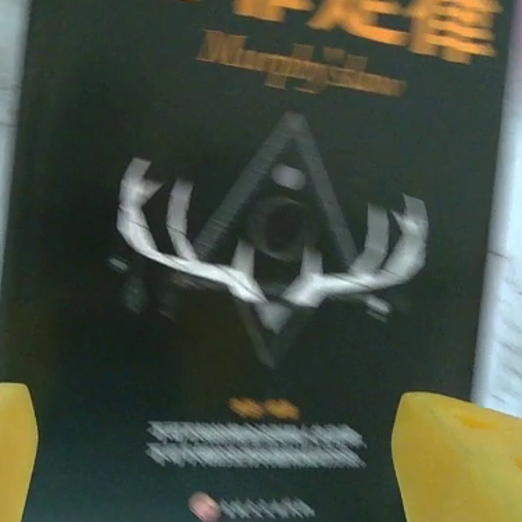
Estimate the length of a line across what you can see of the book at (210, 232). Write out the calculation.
Physical size ≈ 14.0 cm
Edges: (9, 212), (485, 261)
Size in pixels = √((485 − 9)² + (261 − 212)²) = 479 px
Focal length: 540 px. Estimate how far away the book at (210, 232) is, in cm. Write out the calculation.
Depth = focal length × physical size / size in pixels = 540 × 14.0 / 479 = 15.8 cm
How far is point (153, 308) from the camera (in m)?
0.142
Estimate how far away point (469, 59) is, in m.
0.162
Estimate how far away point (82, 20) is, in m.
0.135
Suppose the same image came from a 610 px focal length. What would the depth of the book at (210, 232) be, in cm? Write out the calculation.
Depth = focal length × physical size / size in pixels = 610 × 14.0 / 479 = 17.8 cm
